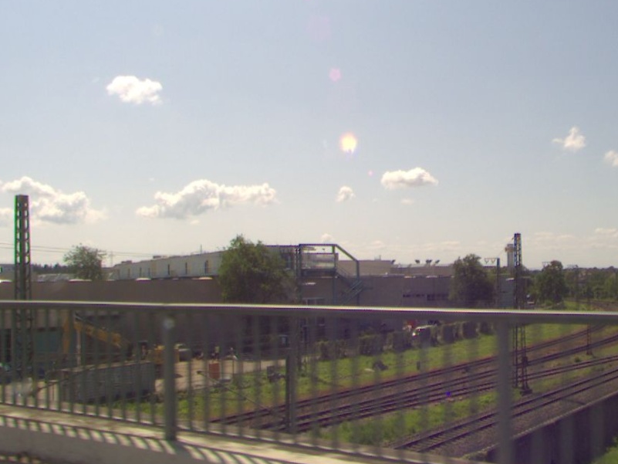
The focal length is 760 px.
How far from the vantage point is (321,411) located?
5362 centimetres

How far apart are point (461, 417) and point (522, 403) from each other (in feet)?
19.8

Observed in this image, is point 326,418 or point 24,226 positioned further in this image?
point 326,418

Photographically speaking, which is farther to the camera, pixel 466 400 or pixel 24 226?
pixel 466 400

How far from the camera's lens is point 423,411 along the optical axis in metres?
52.3

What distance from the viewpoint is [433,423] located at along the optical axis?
49.1 meters

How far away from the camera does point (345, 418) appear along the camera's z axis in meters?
47.7

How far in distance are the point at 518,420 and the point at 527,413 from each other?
297 cm

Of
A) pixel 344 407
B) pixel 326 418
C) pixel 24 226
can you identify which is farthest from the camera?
pixel 344 407

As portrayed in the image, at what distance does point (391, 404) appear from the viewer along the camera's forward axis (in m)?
56.3

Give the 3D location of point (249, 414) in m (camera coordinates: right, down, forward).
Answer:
(-4.05, 12.54, 54.58)

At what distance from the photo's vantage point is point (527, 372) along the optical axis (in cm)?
7359

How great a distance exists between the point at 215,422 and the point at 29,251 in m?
23.6

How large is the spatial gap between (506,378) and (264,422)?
48.6 m

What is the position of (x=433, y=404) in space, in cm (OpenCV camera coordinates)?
(953, 1253, 5600)

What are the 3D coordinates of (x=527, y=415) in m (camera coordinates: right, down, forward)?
(15.11, 12.12, 50.13)

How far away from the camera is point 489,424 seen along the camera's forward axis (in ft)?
154

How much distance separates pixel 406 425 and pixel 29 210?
26514 millimetres

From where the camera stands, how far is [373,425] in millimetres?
46082

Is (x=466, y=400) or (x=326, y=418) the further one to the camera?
(x=466, y=400)

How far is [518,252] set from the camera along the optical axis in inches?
2424

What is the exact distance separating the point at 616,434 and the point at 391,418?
14.3 metres

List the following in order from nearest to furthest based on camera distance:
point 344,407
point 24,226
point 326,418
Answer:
point 24,226, point 326,418, point 344,407
